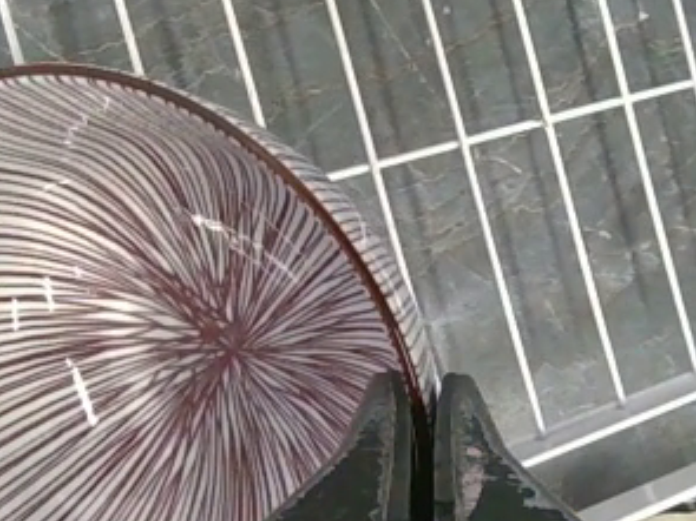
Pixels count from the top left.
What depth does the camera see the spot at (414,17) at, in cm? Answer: The distance from the camera to the spot at (414,17) is 29.6 cm.
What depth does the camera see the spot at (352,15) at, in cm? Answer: The distance from the camera to the spot at (352,15) is 29.2 cm.
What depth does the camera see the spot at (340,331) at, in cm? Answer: The distance from the camera to the spot at (340,331) is 16.7 cm.
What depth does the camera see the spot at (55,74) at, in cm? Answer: The distance from the camera to the spot at (55,74) is 14.9 cm.
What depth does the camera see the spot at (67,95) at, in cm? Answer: The distance from the camera to the spot at (67,95) is 15.4 cm.
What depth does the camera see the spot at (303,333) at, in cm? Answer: The distance from the camera to the spot at (303,333) is 17.2 cm.
